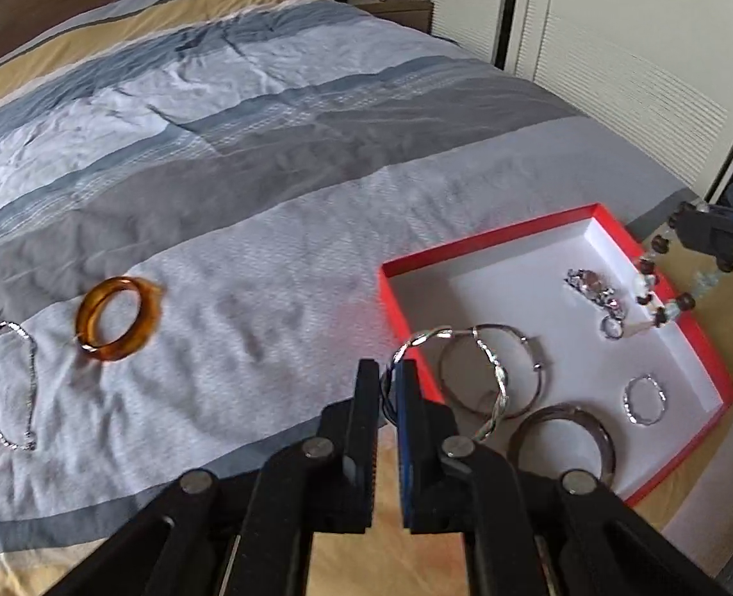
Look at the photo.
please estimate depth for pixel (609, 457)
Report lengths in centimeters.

The depth is 20.2 centimeters.

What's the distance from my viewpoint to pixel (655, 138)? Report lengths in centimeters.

85.1 centimeters or so.

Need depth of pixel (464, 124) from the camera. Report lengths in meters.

I'd say 0.429 meters.

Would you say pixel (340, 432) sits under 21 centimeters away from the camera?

yes

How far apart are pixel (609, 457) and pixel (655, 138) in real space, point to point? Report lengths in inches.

43.2 inches or so.

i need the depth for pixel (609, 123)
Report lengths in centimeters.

97.8 centimeters or so.

